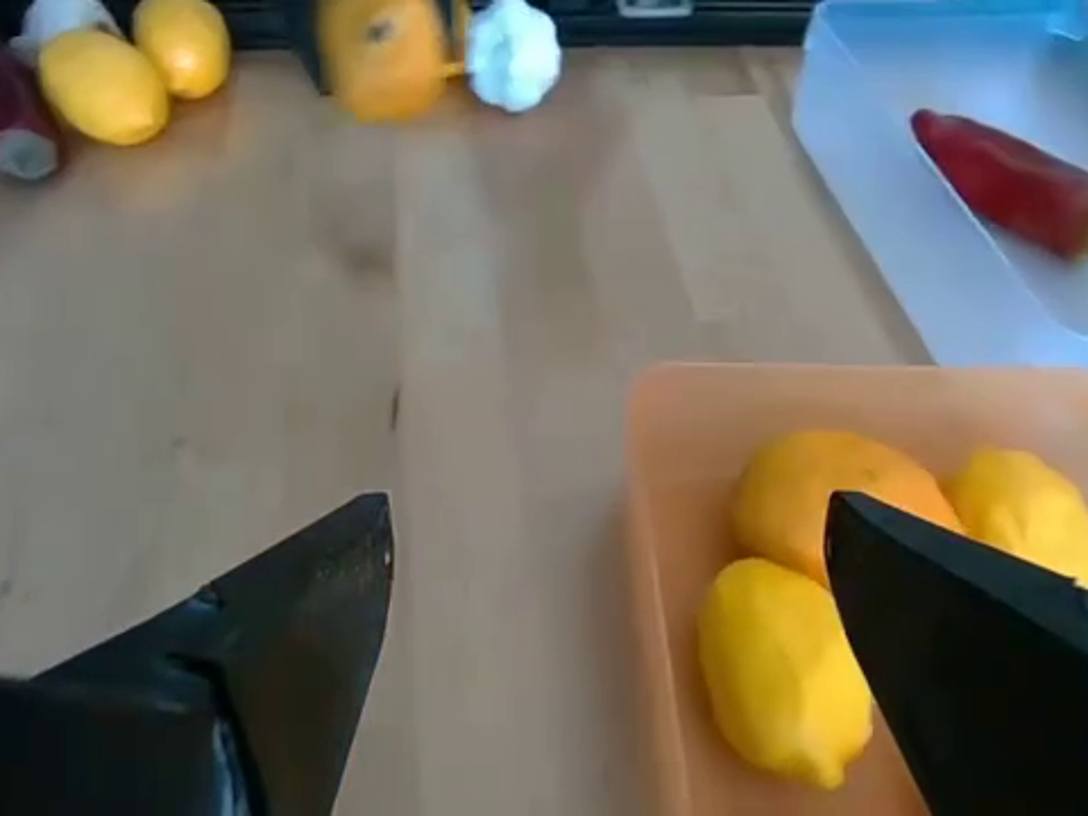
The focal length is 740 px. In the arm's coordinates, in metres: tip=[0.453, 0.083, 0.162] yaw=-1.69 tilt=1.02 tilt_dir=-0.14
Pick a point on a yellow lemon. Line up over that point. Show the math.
Yellow lemon: pixel (1018, 502)
Where the gripper would land: (548, 771)
Error right in the image: about 0.163 m
Error up in the image: about 0.079 m
Image right, in the arm's axes = (cos(yaw), sin(yaw)) = (cos(-1.69), sin(-1.69)) = (-0.119, -0.993)
Image up, in the arm's axes = (-sin(yaw), cos(yaw)) = (0.993, -0.119)
Move = error right * image right + error up * image up = 0.163 * (-0.119, -0.993) + 0.079 * (0.993, -0.119) = (0.059, -0.171) m
New position = tip + move = (0.453, 0.083) + (0.059, -0.171) = (0.512, -0.088) m
Length of the move = sqrt(0.059^2 + (-0.171)^2) = 0.181 m
Lined up before moving (within 0.02 m)? 0.181 >= 0.02, so no
